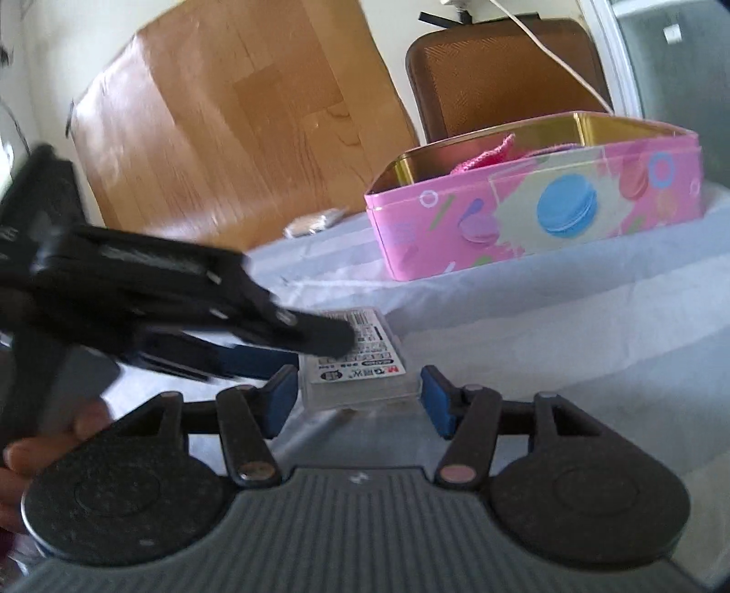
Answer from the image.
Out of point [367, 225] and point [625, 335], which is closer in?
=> Point [625, 335]
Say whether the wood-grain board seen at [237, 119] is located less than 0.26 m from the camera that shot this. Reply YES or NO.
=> NO
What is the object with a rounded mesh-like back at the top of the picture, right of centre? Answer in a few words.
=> A brown chair back
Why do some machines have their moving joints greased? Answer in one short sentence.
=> Grease cuts friction, so the parts move smoothly and wear out more slowly.
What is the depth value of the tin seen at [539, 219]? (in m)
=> Approximately 0.203 m
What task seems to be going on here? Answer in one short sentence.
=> A gripper seems to be picking up or putting down a small item on the table.
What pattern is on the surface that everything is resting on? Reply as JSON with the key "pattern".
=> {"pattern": "wide stripes"}
